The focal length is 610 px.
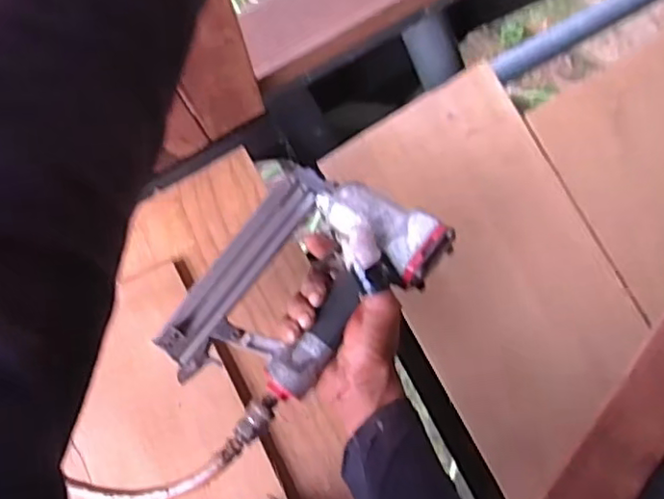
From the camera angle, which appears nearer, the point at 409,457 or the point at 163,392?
the point at 409,457

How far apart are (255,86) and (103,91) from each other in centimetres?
40.8

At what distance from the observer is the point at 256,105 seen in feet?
2.01

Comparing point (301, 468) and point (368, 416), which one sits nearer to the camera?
point (368, 416)

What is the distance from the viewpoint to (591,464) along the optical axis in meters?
0.58

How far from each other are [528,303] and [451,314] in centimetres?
7.4

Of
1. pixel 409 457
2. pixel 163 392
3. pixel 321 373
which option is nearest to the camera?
pixel 409 457

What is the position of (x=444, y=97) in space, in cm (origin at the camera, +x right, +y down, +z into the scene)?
(10.7, -14.9, 65.4)

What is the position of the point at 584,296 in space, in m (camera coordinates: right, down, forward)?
(0.236, 0.048, 0.630)

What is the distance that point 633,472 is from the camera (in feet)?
1.89

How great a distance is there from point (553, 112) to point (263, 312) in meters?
0.34

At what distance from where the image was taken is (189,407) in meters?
0.60

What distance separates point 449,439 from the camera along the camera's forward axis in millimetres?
766

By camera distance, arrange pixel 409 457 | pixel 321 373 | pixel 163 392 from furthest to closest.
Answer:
pixel 163 392
pixel 321 373
pixel 409 457

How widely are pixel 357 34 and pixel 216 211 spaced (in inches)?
8.83

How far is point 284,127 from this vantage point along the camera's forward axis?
2.489 ft

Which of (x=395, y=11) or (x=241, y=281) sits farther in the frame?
(x=395, y=11)

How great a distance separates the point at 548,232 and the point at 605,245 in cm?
5.3

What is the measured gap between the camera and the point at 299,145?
75.1 cm

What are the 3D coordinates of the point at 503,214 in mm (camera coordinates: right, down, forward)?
(163, -31, 640)

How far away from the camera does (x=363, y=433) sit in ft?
1.58

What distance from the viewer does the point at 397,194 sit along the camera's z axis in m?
0.65

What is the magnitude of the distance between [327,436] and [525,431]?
18.8 cm
